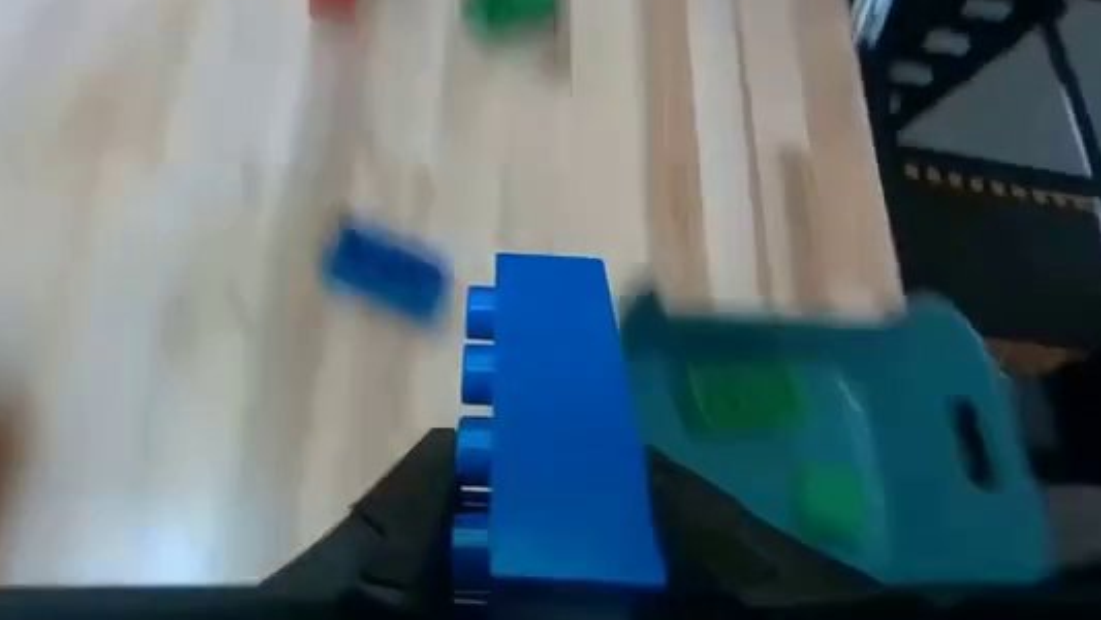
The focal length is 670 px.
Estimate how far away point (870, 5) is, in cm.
51.7
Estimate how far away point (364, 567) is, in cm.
6.1
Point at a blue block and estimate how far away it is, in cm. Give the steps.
Position in the image: (379, 263)
Endpoints: (332, 242), (442, 295)
Span in the image = √((442 - 332)² + (295 - 242)²) = 122 px
Actual span ≈ 6.4 cm
Depth = focal length × actual span / span in the image = 670 × 6.4 / 122 = 35.1 cm
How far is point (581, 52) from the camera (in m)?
0.459
